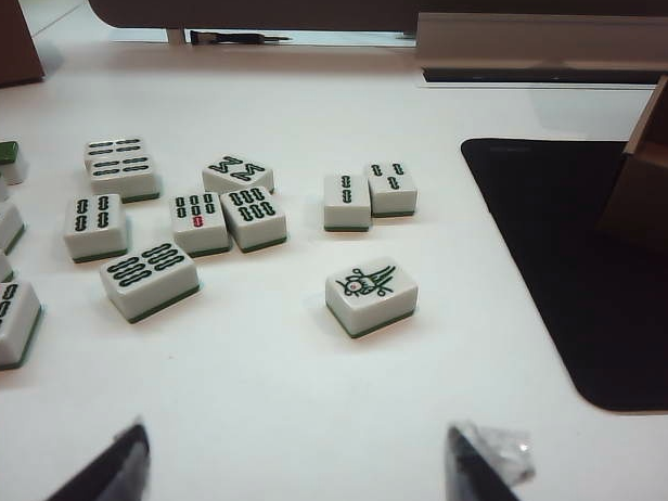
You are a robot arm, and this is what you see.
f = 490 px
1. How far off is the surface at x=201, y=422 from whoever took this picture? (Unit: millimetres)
229 millimetres.
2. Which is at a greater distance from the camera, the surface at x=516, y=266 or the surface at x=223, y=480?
The surface at x=516, y=266.
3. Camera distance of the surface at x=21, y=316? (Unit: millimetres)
257 millimetres.
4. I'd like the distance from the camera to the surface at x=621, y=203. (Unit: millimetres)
327 millimetres.
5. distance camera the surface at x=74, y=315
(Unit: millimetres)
281 millimetres.
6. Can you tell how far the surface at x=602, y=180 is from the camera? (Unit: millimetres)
407 millimetres.
